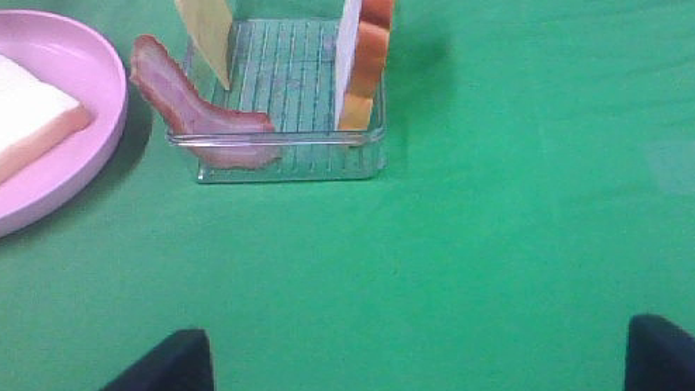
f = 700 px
1. If the robot shifts sideways to the camera's left, does it go toward or away from the bacon strip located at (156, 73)?
Toward
2. To slide the bacon strip toward the centre of the photo, which side of it should I push, right or left?
Left
